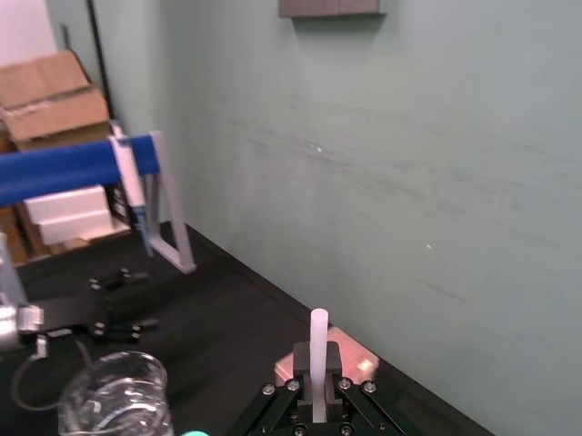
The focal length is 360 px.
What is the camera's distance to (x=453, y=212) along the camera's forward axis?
69.6cm

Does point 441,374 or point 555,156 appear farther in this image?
point 441,374

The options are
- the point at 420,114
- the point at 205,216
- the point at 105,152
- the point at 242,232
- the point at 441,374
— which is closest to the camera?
the point at 105,152

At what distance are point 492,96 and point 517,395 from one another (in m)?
0.587

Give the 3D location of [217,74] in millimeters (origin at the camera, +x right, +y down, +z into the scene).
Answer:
(-239, -464, 1110)

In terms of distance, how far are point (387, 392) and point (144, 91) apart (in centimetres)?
151.2

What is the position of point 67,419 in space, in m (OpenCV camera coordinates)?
(-0.210, 0.181, 0.328)

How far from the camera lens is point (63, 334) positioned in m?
0.436

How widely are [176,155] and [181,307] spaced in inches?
39.04

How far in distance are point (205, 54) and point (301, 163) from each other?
50.8cm

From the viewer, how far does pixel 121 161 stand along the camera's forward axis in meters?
0.601

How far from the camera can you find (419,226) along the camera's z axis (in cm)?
76.0

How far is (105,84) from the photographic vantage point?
3.480 feet

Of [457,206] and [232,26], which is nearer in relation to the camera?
[457,206]

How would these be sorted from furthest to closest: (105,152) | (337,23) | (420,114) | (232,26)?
(232,26)
(337,23)
(420,114)
(105,152)

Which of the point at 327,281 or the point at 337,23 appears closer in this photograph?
the point at 337,23

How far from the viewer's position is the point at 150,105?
151.9 cm

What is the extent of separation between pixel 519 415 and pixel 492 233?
396 mm

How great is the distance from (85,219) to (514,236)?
172.7cm

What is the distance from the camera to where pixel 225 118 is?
3.768 feet

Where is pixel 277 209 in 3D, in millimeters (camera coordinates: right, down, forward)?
(-51, -44, 1099)

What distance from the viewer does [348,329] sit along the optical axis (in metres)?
1.040

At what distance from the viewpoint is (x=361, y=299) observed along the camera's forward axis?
3.148 ft
